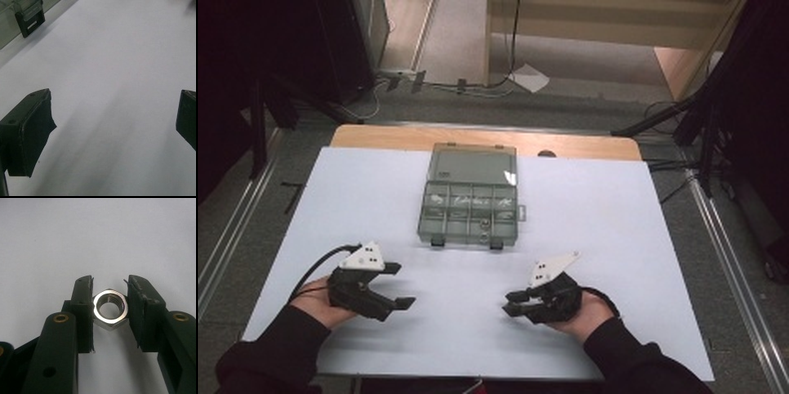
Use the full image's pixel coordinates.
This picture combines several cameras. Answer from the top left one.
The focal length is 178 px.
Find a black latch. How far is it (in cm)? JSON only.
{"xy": [30, 19], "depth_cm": 15.1}
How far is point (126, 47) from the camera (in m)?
0.173
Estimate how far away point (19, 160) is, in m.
0.066
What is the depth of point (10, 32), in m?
0.151
